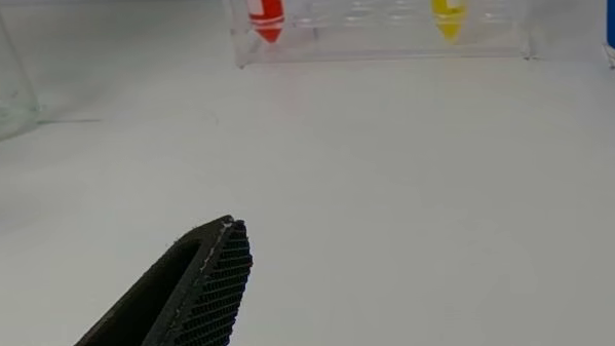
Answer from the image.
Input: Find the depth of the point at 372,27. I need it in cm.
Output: 56.7cm.
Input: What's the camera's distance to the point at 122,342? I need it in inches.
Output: 3.9in.
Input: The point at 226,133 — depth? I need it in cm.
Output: 47.4cm.
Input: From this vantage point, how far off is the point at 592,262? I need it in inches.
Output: 12.1in.
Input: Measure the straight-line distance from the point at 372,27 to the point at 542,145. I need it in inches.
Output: 8.3in.
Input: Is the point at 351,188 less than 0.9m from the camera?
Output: Yes.
